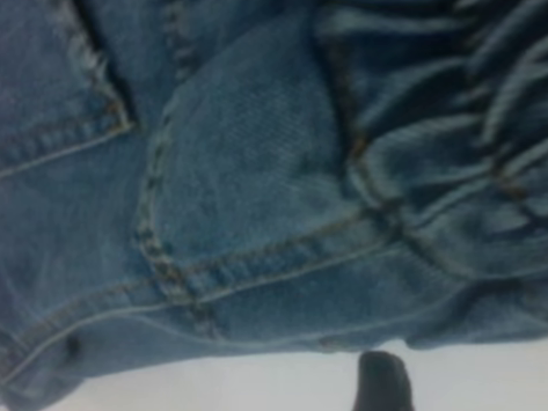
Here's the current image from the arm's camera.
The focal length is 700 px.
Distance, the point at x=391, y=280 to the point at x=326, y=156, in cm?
2.7 centimeters.
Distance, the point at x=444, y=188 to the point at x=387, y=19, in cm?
2.8 centimeters.
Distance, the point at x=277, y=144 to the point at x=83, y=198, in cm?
11.5 centimeters.
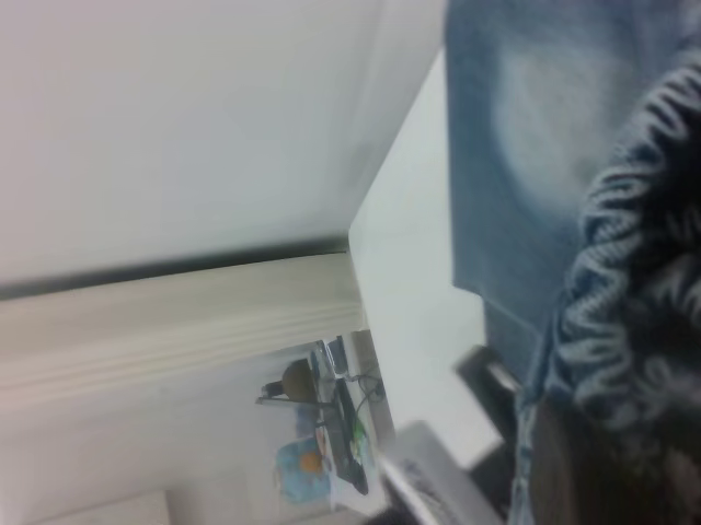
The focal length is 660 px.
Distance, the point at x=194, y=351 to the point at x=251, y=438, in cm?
186.4 centimeters.
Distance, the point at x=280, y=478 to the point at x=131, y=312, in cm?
183.7 centimeters.
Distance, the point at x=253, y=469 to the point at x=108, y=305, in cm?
195.5 centimeters.
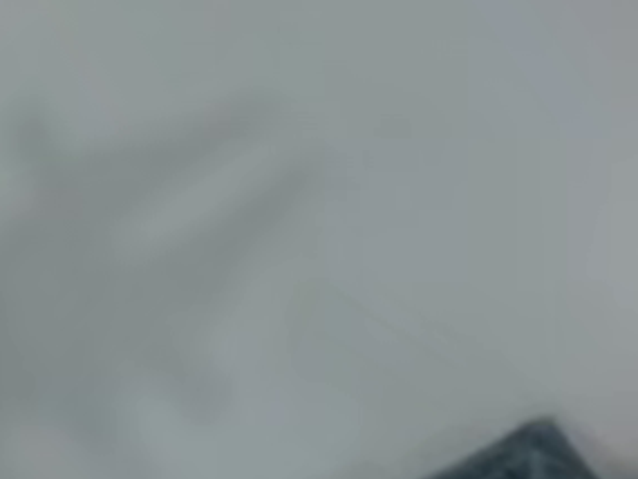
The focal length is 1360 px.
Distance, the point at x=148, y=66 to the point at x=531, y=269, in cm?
19.2 centimeters.
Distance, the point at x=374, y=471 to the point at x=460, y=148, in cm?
14.5 centimeters.
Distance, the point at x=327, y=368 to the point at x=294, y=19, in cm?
16.3 centimeters.
